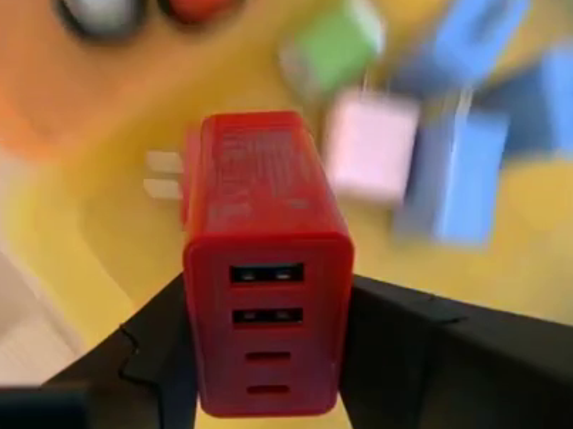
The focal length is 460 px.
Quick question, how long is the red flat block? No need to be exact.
7 cm
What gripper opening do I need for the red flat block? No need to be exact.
3 cm
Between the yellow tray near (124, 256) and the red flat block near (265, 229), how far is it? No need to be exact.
17 cm
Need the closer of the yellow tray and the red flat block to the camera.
the red flat block
